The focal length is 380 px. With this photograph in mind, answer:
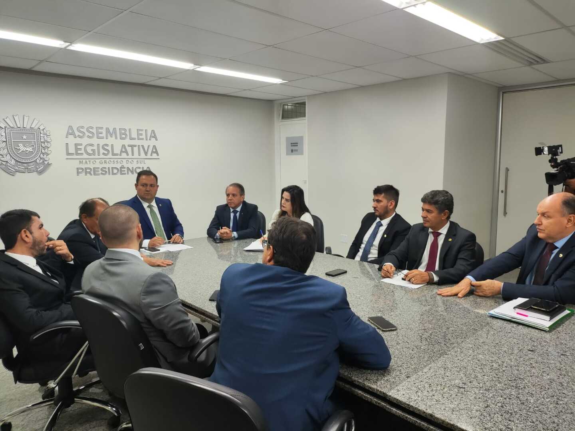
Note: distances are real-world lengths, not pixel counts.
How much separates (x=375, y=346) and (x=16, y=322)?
1804mm

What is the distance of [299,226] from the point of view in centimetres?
142

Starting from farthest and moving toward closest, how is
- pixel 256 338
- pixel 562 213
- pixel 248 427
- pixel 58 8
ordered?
pixel 58 8, pixel 562 213, pixel 256 338, pixel 248 427

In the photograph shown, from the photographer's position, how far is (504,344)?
1.53 m

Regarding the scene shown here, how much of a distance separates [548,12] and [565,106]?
9.66 feet

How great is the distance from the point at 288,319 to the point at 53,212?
173 inches

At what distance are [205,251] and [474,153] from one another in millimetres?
3998

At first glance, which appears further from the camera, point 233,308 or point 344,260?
point 344,260

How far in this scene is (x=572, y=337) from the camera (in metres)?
1.57

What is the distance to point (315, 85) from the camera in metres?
5.27

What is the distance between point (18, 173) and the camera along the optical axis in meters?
4.27

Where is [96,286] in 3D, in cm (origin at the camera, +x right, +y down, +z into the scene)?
(-89, 33, 176)

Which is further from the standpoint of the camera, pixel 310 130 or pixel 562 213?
pixel 310 130

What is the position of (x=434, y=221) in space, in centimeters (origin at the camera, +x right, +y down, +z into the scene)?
(99, 4, 255)

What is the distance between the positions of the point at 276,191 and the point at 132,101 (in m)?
2.93

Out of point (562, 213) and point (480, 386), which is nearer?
point (480, 386)

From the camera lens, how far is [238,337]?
1.27 metres

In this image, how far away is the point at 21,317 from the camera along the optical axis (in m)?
1.94

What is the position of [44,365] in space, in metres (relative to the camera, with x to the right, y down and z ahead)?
(-1.32, 0.81, 2.04)

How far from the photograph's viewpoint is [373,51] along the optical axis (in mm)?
3594

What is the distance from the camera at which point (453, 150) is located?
16.0 ft

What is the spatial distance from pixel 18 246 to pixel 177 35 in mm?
2032

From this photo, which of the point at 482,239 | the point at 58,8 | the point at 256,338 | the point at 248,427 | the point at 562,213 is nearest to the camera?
the point at 248,427
